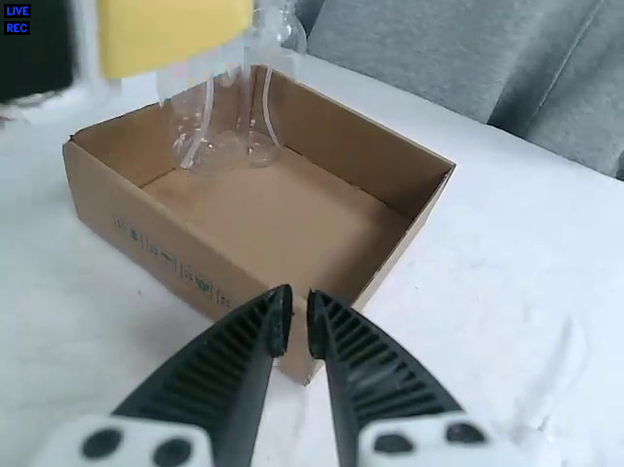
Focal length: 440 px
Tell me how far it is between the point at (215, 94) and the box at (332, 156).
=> 3.8 in
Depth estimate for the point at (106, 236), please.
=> 9.9 in
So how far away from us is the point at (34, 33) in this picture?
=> 4.1 in
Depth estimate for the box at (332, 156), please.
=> 13.4 in
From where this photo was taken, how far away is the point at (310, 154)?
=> 13.8 in
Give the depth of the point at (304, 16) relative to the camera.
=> 19.1 in
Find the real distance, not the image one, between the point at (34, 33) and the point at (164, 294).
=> 6.3 in
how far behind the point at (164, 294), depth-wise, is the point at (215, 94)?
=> 2.2 in
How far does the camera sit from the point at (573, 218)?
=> 15.2 in
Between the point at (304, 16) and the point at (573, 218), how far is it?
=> 13.5 in
